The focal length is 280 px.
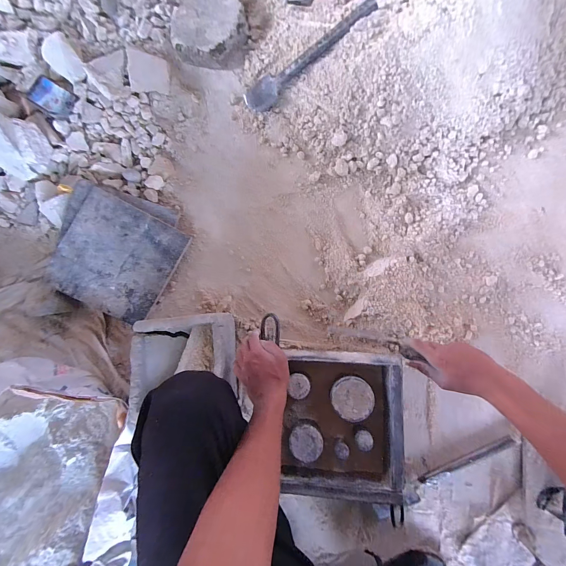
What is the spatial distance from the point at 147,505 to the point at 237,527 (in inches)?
6.82

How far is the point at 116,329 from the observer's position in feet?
2.286

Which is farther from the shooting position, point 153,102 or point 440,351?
point 153,102

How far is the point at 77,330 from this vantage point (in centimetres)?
71.6

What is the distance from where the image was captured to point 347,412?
0.490 m

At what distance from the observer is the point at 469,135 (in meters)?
0.615

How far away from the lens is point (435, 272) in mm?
620

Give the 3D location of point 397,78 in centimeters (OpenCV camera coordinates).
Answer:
(23.2, -41.4, 57.6)

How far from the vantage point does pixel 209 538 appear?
0.774ft

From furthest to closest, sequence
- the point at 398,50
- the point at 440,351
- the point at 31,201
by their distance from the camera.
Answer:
the point at 31,201
the point at 398,50
the point at 440,351

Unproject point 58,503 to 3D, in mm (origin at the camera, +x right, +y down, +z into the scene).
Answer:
(-467, 459, 592)

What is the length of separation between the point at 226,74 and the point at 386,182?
500 millimetres

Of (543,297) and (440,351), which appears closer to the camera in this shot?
(440,351)

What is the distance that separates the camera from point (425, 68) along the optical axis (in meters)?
0.560

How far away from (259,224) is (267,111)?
27.8 centimetres

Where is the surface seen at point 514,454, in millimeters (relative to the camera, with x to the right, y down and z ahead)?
(450, 334, 552)

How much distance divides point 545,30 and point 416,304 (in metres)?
0.600

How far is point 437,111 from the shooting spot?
1.953ft

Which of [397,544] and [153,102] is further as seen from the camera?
[153,102]

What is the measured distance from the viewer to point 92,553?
1.747 feet

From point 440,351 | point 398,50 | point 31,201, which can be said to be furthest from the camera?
point 31,201

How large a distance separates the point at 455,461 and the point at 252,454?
0.479 m

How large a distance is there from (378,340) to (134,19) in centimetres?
99.7
